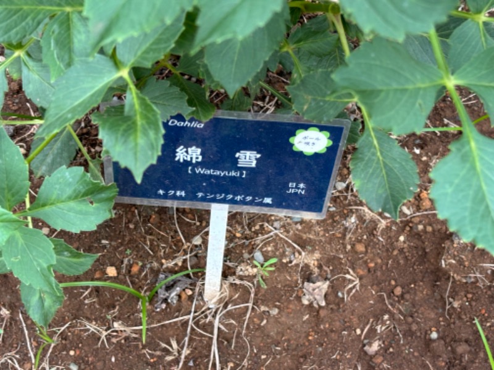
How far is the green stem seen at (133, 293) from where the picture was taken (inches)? 22.9 in
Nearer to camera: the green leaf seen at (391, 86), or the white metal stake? The green leaf
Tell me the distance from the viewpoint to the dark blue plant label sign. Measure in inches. 20.6 in
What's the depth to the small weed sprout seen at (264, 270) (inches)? 24.4 in
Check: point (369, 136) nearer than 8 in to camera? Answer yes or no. No
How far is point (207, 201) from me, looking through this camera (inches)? 21.5 in
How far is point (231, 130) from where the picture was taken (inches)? 19.9 in
